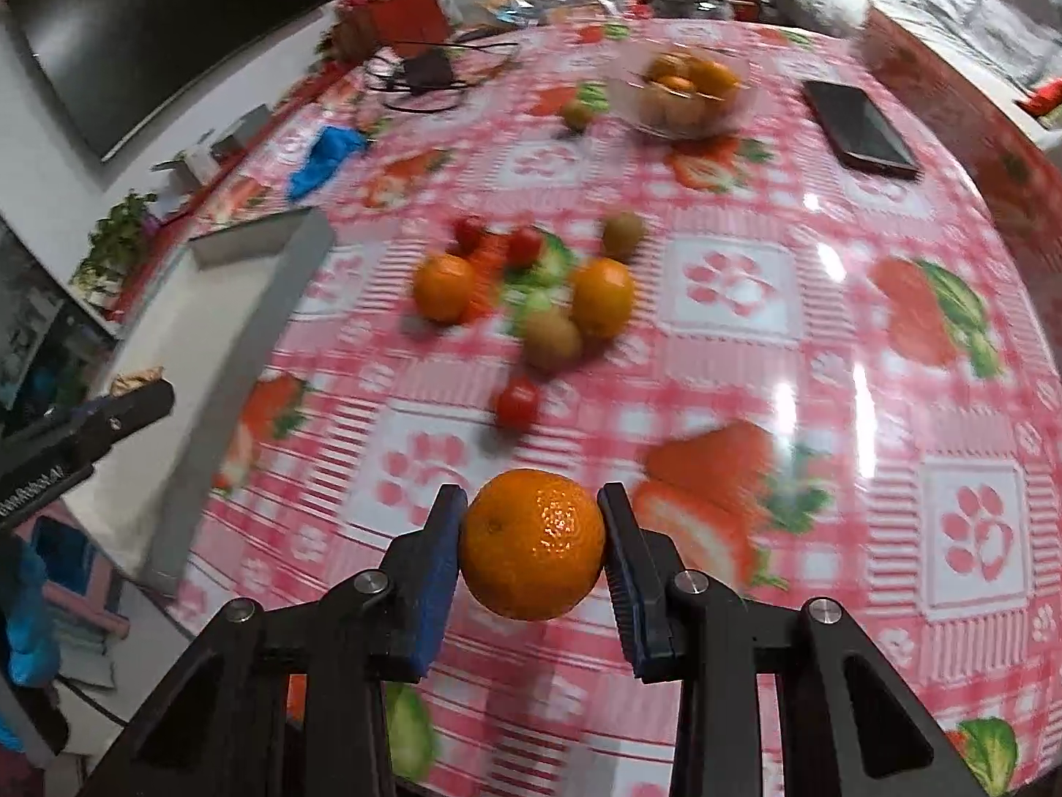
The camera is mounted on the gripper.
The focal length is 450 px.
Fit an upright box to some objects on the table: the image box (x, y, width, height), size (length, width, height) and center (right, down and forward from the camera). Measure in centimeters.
red cherry tomato: [492, 376, 48, 57]; [2.1, 1.6, 1.8]; [-0.4, 0.6, 18.7] cm

